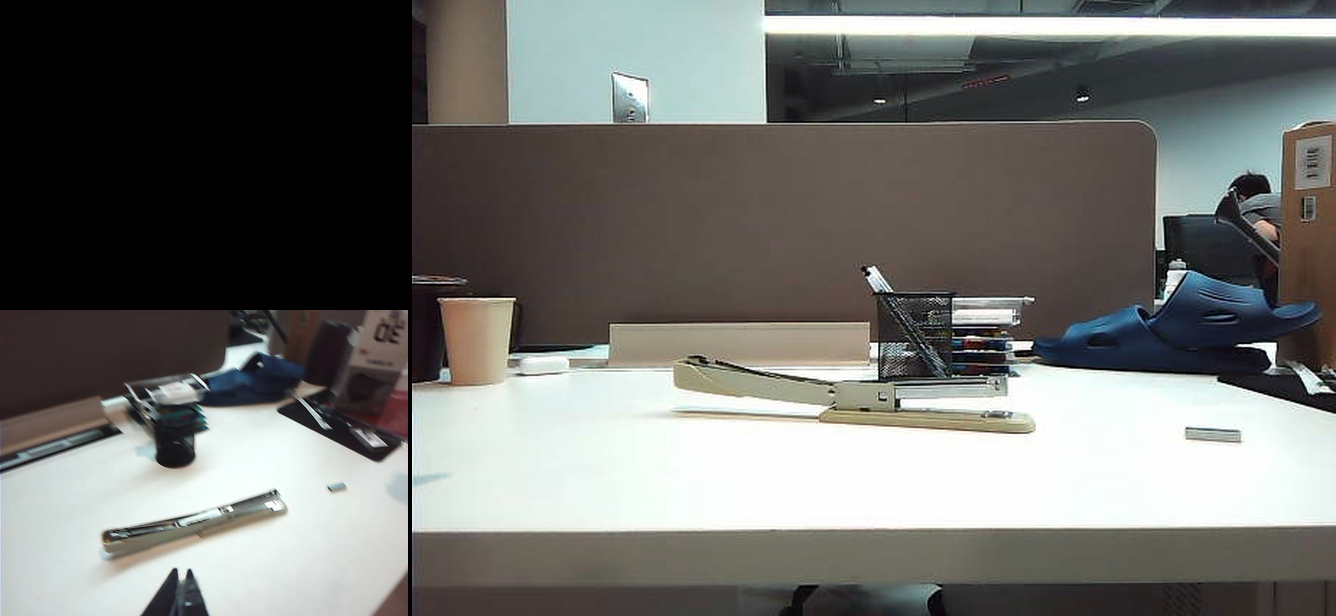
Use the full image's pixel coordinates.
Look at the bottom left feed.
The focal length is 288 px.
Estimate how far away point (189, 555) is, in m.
0.41
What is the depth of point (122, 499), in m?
0.49
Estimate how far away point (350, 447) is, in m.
0.64
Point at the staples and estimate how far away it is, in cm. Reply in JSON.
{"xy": [336, 487], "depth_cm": 54.1}
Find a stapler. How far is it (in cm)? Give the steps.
Location: (192, 522)
Edge pixels: (103, 546), (280, 499)
Apparent span = sqrt((280 - 103)^2 + (546 - 499)^2) = 183 px
Real span: about 27.6 cm
Depth = focal length * real span / apparent span = 288 * 27.6 / 183 = 43.4 cm
